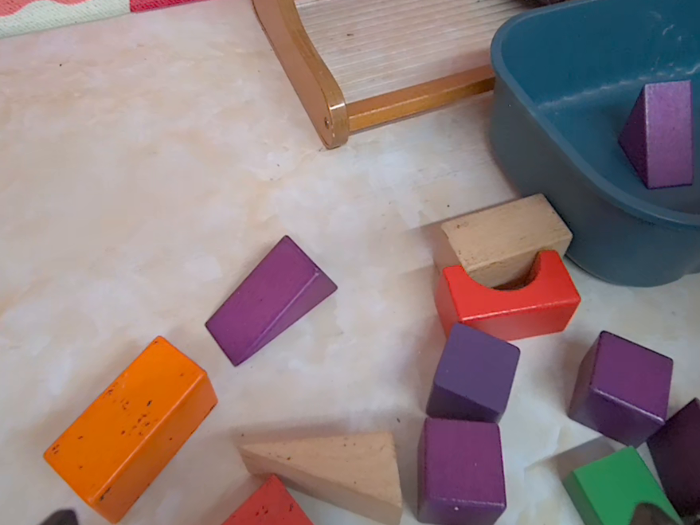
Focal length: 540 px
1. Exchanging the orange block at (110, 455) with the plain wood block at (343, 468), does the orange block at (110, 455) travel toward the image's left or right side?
right
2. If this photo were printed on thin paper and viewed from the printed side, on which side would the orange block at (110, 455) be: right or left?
left
